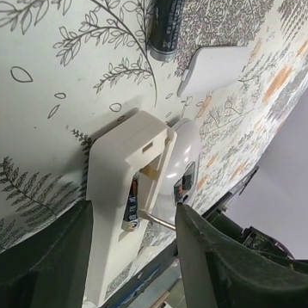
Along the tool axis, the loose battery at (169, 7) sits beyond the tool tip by 28 millimeters.
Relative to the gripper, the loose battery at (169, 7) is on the right.
